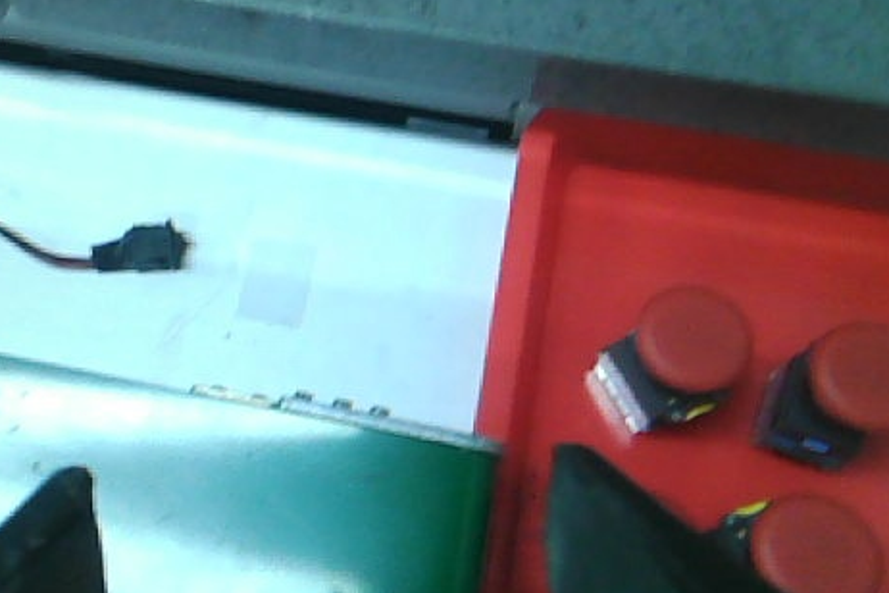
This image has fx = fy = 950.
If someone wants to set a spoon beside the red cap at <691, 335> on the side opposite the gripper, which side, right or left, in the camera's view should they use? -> Right
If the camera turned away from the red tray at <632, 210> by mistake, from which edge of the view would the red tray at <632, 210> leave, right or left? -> Right
